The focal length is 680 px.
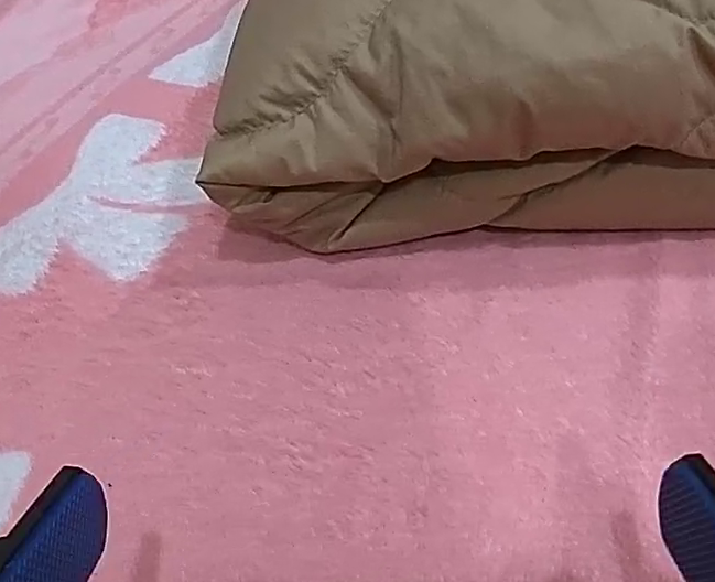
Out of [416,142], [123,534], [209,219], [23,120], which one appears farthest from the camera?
[23,120]

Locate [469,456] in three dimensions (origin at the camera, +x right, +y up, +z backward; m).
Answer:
(0.026, -0.039, -0.153)

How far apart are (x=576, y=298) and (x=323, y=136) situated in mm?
83

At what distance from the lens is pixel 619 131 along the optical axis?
0.160 metres

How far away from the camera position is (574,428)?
0.153 m

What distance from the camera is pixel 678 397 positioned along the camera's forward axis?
0.505 ft

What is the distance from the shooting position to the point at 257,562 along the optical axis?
14.0cm

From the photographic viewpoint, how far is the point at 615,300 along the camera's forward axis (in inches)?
7.13

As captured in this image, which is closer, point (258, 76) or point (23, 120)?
point (258, 76)

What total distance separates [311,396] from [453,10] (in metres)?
0.105

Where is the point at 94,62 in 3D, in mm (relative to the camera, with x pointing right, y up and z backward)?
(-164, 140, -381)

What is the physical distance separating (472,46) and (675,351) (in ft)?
0.310

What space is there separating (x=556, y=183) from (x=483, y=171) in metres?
0.021

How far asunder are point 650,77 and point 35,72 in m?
0.380

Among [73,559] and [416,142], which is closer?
[73,559]

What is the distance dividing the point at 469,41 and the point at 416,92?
1.9 cm

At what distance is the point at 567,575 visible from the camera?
5.00 inches

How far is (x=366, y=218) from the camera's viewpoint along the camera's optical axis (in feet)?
0.653

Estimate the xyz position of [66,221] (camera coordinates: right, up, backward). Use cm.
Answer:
(-11.3, 2.6, -24.7)

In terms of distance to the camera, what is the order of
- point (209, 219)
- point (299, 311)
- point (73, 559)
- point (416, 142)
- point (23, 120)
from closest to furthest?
point (73, 559) → point (416, 142) → point (299, 311) → point (209, 219) → point (23, 120)

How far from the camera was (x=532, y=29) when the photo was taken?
0.154 m

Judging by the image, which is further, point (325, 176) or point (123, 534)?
point (325, 176)

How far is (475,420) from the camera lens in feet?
0.524
